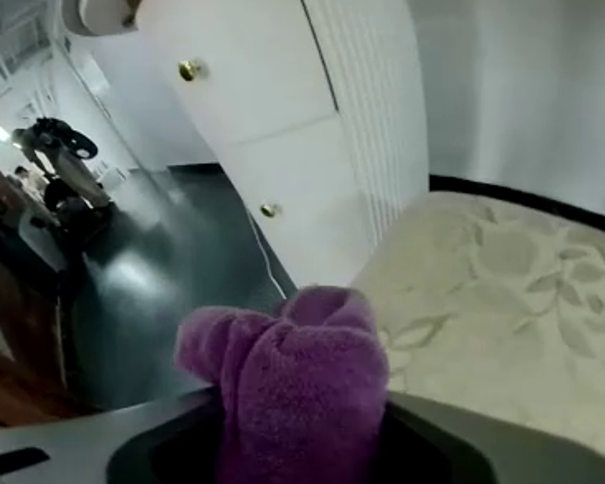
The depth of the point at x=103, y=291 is 1.163m.
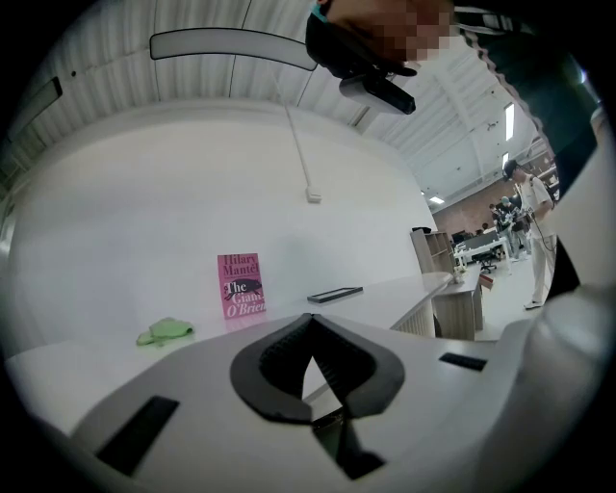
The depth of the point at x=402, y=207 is 1.284m.
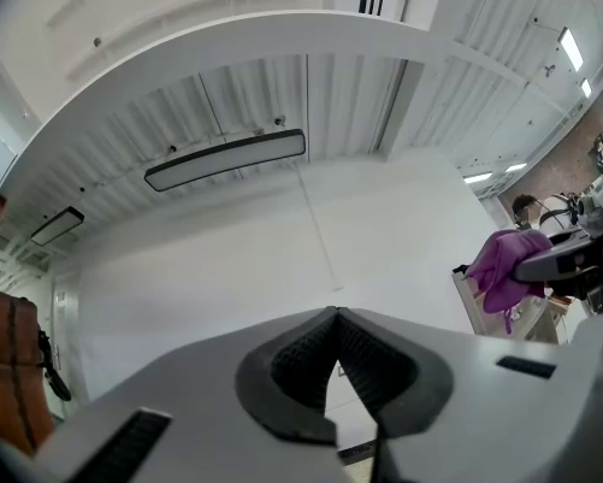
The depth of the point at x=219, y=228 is 1.545m.
